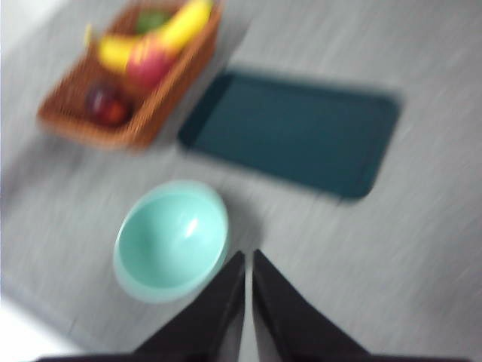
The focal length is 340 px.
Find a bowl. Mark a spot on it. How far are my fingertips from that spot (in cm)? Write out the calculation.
Where the fingertips would meet: at (249, 261), depth ≈ 12.3 cm
Bowl: at (171, 240), depth ≈ 39.6 cm
Forward = object depth − fingertip depth = 39.6 − 12.3 = 27.3 cm
Right of the fingertips ≈ -8.9 cm
Down from the fingertips ≈ 4.1 cm
Distance = √(forward² + right² + down²) = √(27.3² + (-8.9)² + 4.1²) = 29.0 cm
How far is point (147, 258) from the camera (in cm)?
37.5
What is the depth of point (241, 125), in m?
0.463
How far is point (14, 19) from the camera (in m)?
0.730
